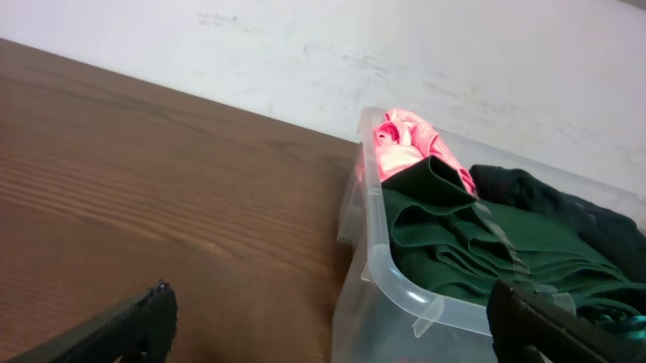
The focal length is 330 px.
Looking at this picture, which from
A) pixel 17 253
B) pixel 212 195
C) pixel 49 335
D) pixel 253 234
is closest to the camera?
pixel 49 335

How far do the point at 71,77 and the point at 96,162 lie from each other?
248mm

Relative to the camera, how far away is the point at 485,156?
0.389 metres

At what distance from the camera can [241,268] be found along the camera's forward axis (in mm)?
301

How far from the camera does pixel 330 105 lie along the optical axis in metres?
0.592

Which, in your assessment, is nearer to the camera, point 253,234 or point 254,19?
point 253,234

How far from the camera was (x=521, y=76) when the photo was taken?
1.854 ft

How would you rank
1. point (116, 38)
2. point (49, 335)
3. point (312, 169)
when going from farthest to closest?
point (116, 38) → point (312, 169) → point (49, 335)

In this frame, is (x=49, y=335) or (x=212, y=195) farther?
(x=212, y=195)

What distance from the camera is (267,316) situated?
26.9cm

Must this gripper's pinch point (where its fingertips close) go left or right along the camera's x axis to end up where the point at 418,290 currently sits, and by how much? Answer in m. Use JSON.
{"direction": "right", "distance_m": 0.044}

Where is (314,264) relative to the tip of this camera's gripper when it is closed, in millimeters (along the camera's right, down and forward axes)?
(-10, 50, 237)

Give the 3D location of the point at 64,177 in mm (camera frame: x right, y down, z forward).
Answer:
(-260, -4, 323)

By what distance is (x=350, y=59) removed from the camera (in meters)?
0.551

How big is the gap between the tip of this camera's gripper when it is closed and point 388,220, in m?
0.109

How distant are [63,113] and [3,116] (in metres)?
0.055

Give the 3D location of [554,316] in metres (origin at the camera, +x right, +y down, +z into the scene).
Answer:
(0.049, 0.029, 0.069)

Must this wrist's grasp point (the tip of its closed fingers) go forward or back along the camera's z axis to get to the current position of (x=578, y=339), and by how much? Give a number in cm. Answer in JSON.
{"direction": "back", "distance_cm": 3.5}

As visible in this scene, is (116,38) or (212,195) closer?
(212,195)

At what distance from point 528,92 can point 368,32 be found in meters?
0.307

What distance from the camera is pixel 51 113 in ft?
1.331

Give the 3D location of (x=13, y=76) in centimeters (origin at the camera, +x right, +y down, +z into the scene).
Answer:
(-43.3, -14.8, 45.1)

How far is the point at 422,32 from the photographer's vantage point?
0.529 m

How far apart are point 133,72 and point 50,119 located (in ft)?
0.678

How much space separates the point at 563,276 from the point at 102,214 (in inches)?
14.73

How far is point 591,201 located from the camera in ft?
1.348

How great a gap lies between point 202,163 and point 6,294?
0.746 ft
